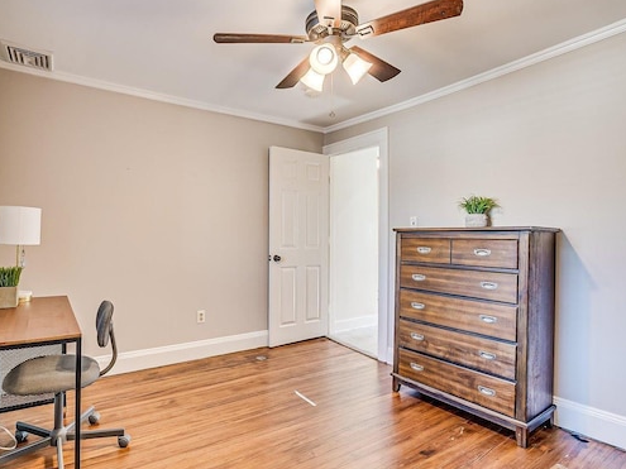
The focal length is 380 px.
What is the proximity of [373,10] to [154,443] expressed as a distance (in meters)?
2.73

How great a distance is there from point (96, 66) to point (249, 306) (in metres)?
2.52

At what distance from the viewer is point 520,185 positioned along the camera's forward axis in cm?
282

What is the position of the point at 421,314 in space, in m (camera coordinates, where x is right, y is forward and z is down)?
(0.77, 2.83, 0.58)

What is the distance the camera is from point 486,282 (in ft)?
8.15

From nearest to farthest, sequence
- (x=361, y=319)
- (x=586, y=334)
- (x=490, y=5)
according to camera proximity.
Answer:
1. (x=490, y=5)
2. (x=586, y=334)
3. (x=361, y=319)

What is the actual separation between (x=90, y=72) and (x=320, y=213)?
259cm

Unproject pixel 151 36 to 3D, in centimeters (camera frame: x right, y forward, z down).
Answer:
(-102, 229, -125)

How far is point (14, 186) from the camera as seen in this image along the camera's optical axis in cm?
262

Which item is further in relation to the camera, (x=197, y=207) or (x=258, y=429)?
(x=197, y=207)

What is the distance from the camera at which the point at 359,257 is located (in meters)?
4.99

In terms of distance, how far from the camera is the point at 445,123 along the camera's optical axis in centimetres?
328

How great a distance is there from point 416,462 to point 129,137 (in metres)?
3.14

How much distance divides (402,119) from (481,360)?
218cm

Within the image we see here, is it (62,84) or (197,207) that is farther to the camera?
(197,207)

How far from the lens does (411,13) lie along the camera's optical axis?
5.55 feet

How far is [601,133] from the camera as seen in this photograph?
247cm

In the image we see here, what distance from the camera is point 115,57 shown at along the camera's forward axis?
2.55m

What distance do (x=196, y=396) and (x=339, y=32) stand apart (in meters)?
2.56

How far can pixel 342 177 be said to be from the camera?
4.69 metres

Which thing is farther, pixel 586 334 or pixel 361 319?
pixel 361 319

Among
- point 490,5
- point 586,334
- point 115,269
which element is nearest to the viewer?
point 490,5

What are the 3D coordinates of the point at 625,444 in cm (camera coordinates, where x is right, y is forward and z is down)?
(176, 234, 119)
